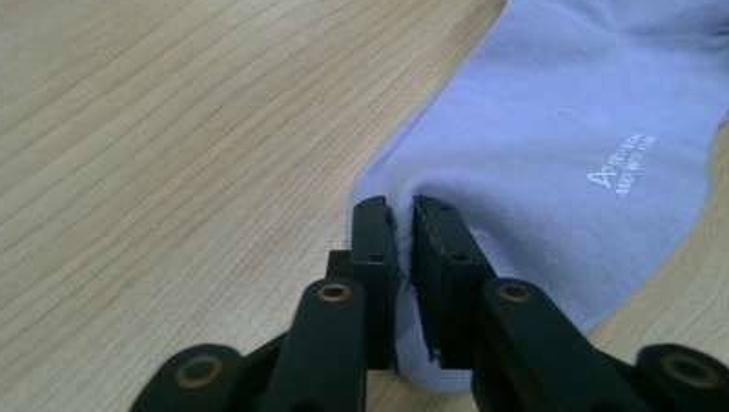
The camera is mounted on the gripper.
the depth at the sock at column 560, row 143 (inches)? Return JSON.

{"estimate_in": 4.4}

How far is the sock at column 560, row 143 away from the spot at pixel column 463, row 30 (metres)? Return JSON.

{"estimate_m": 0.070}

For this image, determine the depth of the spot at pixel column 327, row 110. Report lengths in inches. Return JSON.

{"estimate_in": 5.6}

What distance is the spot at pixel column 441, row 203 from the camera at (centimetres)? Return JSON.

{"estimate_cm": 9.5}

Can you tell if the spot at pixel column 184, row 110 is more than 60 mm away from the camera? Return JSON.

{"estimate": true}

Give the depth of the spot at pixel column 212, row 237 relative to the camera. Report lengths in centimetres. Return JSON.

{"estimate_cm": 12.4}

